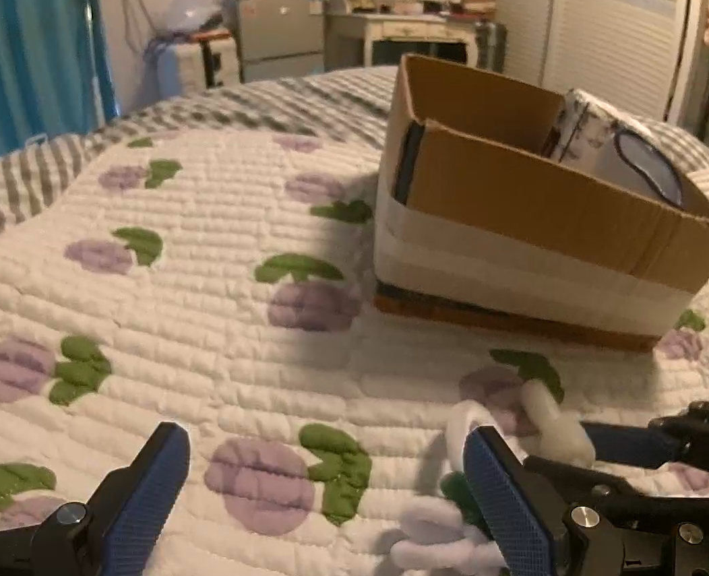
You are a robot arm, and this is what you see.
measured depth of the surface at (x=603, y=80) (meters):
1.77
range to the surface at (x=597, y=335) (meters):
0.23
camera range to the surface at (x=423, y=257) (meters):
0.20
lens-to-surface at (x=63, y=52) distance (meters):
1.33
